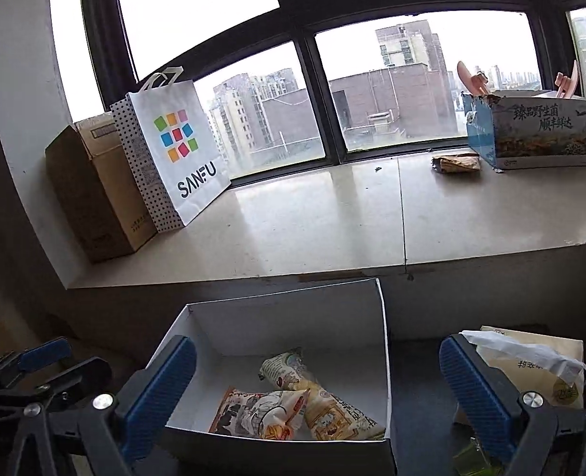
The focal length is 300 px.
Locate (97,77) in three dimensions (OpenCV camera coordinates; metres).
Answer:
(-0.789, -0.646, 0.855)

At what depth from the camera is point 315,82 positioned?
0.764 m

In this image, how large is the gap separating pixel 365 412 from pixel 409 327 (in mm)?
136

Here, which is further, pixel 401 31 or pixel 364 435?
pixel 401 31

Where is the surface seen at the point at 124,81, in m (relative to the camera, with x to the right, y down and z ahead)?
(-0.681, -0.630, 0.921)

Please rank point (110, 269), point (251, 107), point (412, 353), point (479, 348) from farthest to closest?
point (251, 107) > point (110, 269) > point (412, 353) > point (479, 348)

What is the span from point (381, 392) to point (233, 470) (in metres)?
0.209

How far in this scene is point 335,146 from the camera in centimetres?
84.1

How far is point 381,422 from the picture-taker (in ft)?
0.928

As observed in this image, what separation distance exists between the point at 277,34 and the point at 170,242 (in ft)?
2.151

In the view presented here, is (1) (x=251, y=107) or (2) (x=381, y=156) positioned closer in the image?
(2) (x=381, y=156)

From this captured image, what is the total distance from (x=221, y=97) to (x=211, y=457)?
3.162 feet

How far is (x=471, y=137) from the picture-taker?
24.89 inches

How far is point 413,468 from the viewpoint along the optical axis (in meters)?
0.219

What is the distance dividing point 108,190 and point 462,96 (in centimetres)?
93.9

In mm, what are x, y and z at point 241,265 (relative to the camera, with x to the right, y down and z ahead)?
(-81, 43, 463)

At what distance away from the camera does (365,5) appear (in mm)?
599

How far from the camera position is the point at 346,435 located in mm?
244

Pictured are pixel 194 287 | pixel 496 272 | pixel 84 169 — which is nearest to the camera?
pixel 496 272

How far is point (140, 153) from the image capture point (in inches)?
27.19

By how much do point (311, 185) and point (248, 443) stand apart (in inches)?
24.37

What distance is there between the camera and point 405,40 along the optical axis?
64.7cm

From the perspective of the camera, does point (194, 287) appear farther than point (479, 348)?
Yes
